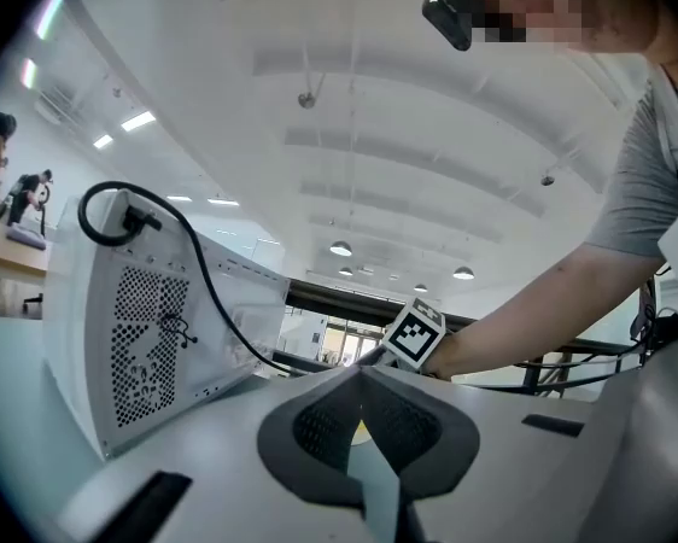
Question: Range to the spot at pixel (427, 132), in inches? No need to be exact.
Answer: Around 88 inches.

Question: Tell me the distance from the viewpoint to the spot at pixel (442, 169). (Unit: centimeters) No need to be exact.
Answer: Around 280 centimeters.

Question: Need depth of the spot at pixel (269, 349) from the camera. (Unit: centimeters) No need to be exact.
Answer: Around 40 centimeters.

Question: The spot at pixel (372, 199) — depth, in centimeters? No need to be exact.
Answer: Around 417 centimeters.

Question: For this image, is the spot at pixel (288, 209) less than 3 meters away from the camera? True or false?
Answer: False.

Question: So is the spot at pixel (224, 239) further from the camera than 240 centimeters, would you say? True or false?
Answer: True.

